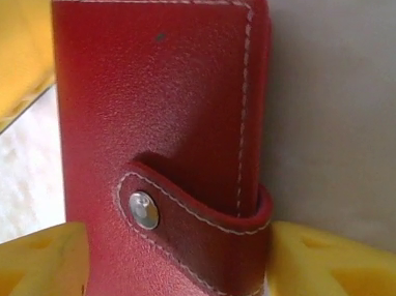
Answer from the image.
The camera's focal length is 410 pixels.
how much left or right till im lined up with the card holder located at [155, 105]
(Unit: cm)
0.5 cm left.
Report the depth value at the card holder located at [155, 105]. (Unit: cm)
Roughly 9.5 cm.
